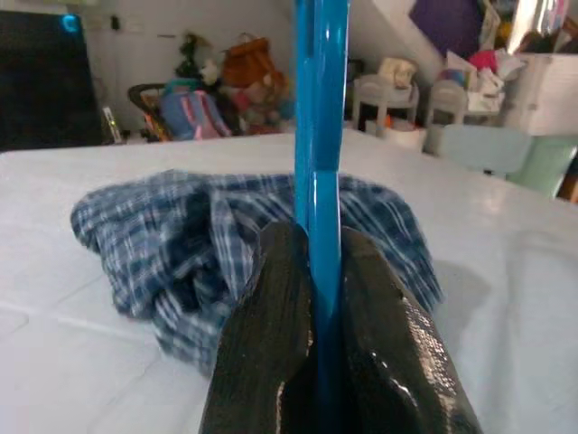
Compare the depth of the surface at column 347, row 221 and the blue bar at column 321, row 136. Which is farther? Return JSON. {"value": "surface at column 347, row 221"}
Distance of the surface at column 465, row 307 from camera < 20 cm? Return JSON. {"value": false}
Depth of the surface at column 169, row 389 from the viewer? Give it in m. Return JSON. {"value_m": 0.244}
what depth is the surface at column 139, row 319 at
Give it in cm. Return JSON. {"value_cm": 30.3}
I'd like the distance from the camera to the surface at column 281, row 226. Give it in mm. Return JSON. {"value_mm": 88}
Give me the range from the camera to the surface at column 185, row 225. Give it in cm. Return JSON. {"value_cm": 25.1}
